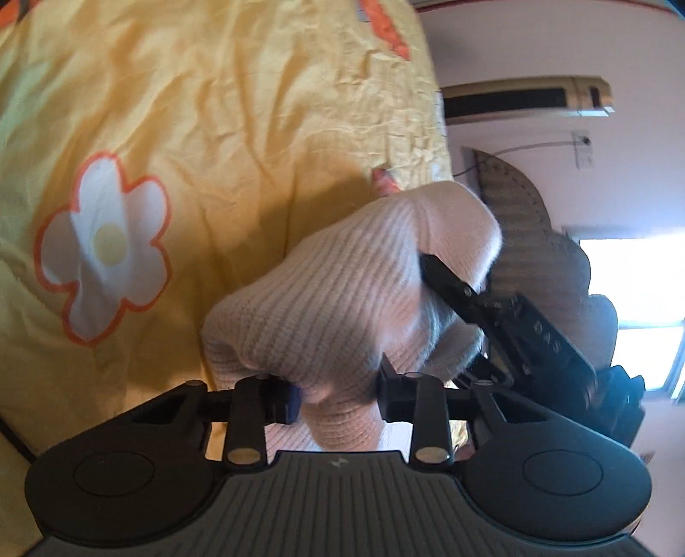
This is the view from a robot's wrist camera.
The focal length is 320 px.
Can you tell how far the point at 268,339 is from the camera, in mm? About 108 millimetres
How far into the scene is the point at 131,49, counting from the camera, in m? About 0.088 metres
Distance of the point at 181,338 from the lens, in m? About 0.131 metres
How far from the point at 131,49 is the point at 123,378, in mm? About 141 millimetres
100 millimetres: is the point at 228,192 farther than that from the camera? Yes
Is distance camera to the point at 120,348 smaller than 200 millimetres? Yes
